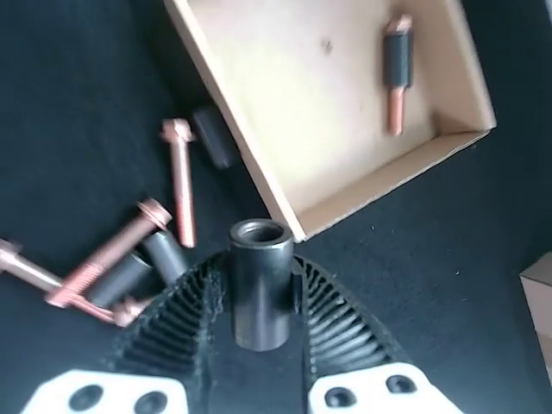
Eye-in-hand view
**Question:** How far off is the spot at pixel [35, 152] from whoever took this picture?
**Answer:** 218 millimetres

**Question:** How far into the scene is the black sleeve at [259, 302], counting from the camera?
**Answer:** 116 millimetres

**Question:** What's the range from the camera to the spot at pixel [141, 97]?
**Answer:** 231 millimetres

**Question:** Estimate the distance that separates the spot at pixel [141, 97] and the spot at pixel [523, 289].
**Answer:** 358 millimetres

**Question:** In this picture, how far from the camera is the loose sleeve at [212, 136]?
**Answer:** 230 millimetres

